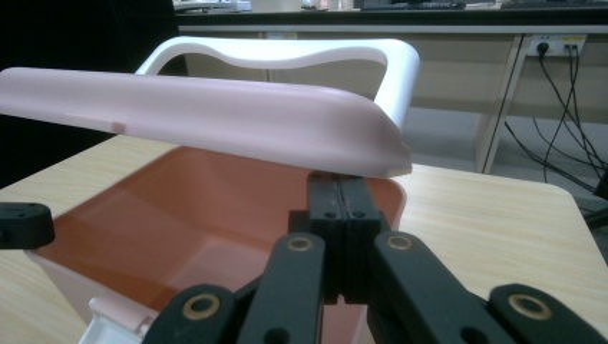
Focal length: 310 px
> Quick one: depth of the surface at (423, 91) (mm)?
1488 mm.
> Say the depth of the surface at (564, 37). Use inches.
Somewhere near 44.8 in.
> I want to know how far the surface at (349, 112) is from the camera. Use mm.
92 mm from the camera.
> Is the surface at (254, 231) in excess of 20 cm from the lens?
yep
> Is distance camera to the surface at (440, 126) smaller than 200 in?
yep
